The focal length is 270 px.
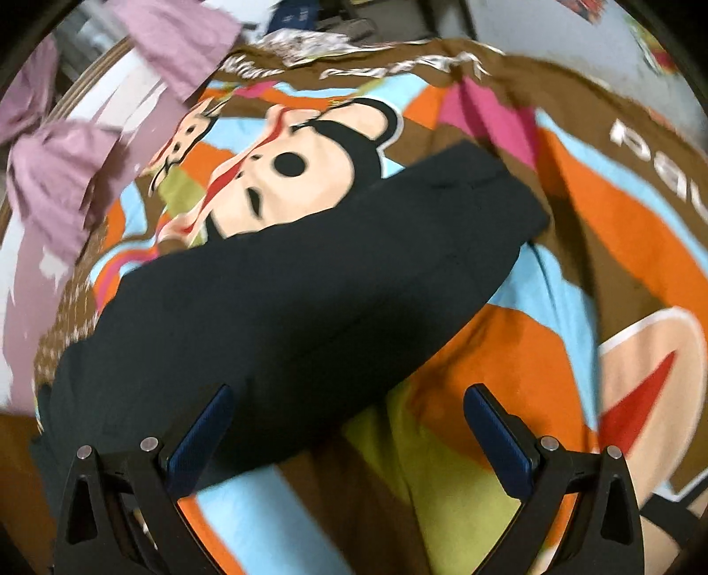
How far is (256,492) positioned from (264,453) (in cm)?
2.3

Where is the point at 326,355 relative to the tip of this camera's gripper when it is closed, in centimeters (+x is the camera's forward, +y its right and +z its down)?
(1.6, -1.4, -1.0)

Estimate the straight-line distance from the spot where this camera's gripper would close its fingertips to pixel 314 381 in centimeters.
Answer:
2.4

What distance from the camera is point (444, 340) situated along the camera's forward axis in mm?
149

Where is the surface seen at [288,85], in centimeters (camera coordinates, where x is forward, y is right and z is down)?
(40.5, -12.6, -45.5)

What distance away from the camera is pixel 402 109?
0.834ft

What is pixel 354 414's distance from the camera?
0.145 metres

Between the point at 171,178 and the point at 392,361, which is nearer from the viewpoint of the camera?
the point at 392,361

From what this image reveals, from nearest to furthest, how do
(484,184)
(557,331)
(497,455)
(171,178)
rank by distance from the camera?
(497,455) < (557,331) < (484,184) < (171,178)

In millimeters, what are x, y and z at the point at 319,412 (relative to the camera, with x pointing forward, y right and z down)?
(138, -17, 56)

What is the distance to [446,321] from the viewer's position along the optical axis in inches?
5.92

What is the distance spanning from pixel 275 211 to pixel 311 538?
26.6 centimetres

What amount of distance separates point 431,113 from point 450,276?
0.227 meters

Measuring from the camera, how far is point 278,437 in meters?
0.132

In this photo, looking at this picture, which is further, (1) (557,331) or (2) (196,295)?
(2) (196,295)

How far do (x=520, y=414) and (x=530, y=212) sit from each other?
137 mm

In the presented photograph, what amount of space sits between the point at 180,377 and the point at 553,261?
0.255 m

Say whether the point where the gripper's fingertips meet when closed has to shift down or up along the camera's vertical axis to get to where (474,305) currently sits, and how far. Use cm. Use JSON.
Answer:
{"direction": "up", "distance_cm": 3.8}

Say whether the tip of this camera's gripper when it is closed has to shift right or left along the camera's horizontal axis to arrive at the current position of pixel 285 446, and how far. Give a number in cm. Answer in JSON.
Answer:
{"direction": "left", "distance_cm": 3.7}

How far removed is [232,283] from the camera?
17.1 centimetres

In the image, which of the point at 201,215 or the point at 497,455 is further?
the point at 201,215

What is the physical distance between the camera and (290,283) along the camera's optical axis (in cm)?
16.4

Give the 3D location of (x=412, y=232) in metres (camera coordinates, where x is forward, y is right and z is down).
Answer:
(0.163, 0.039, -0.047)

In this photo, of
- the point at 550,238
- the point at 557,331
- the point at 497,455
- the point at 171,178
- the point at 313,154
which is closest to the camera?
the point at 497,455

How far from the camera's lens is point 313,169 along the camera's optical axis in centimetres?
25.4

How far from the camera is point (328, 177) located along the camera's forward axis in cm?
25.1

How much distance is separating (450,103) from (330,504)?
1.255 feet
